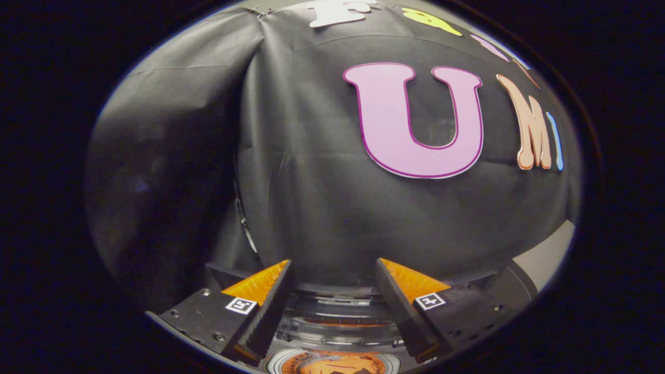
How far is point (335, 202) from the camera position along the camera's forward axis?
36.0 centimetres

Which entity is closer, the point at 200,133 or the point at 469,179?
the point at 200,133

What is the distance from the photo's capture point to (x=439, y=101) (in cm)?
25.2

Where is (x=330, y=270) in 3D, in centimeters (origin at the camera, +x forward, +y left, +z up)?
(37.8, 1.3, -21.4)

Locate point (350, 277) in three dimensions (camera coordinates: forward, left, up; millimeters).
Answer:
(370, -38, -236)

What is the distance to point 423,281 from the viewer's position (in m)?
0.092

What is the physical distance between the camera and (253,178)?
12.95 inches

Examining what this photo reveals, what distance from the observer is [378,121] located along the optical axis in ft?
0.976

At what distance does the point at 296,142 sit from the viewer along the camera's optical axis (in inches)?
13.04

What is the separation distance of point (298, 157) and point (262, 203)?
138 mm

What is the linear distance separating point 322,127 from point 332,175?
0.381 ft

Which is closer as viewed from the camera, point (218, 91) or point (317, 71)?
point (218, 91)

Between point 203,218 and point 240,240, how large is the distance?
4.77 inches

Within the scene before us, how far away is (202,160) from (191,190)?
69 mm

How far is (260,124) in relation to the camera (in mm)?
297

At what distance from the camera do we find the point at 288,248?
1.236 ft

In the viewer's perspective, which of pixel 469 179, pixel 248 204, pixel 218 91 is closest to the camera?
pixel 218 91

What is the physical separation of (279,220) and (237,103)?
0.324m

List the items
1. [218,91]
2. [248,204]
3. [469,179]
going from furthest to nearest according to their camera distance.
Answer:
[248,204]
[469,179]
[218,91]

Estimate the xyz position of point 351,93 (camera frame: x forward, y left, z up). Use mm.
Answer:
(294, -34, 237)

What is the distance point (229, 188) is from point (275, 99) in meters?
0.246

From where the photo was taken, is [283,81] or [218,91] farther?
[283,81]

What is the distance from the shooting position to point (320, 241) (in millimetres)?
380
